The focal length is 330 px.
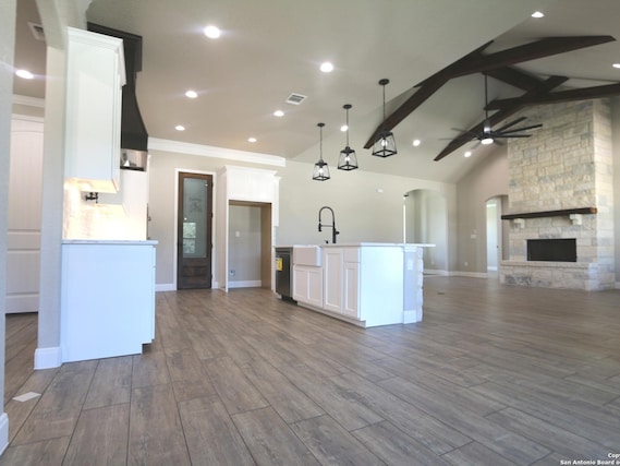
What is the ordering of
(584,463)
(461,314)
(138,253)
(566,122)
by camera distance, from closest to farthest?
(584,463)
(138,253)
(461,314)
(566,122)

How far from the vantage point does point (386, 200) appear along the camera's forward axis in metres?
9.15

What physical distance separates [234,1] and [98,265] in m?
2.44

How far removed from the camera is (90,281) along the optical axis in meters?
2.37

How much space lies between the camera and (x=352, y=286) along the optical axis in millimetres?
3478

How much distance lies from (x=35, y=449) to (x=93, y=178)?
178 centimetres

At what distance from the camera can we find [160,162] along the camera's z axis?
6.18 metres

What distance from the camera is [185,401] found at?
1.75m

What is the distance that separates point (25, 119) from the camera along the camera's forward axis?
3966 mm

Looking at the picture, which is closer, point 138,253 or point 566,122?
point 138,253

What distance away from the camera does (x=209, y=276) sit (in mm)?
6551

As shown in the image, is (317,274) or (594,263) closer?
(317,274)

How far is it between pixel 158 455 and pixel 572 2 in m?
5.70

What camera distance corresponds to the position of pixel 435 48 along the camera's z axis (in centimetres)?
352

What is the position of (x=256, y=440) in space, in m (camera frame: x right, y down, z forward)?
(-0.23, 0.88, 1.38)

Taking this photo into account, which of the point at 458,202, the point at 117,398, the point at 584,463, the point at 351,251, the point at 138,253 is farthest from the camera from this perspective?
the point at 458,202

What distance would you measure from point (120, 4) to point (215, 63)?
42.7 inches

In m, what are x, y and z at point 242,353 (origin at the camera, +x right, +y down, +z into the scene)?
(-0.54, 0.95, 2.57)

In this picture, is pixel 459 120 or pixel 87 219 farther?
pixel 459 120

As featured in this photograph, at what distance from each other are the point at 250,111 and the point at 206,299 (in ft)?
9.93

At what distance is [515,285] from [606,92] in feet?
13.9

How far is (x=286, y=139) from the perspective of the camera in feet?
20.4

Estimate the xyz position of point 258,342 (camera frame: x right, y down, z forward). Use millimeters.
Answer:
(-454, 963, 2870)
